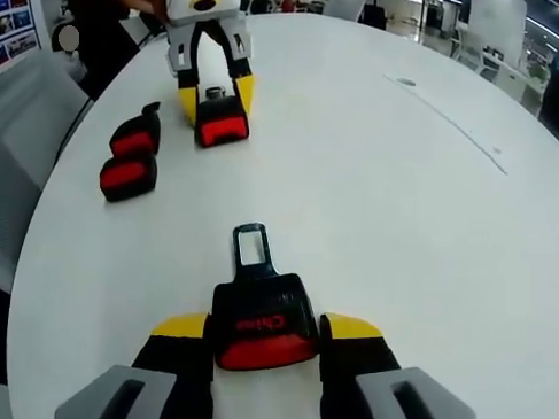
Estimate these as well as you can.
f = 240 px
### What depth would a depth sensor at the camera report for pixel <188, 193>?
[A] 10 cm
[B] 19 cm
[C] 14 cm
B

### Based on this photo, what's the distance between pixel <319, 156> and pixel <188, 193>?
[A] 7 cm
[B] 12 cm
B

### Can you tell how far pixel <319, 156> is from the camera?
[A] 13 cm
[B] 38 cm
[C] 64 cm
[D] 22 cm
D

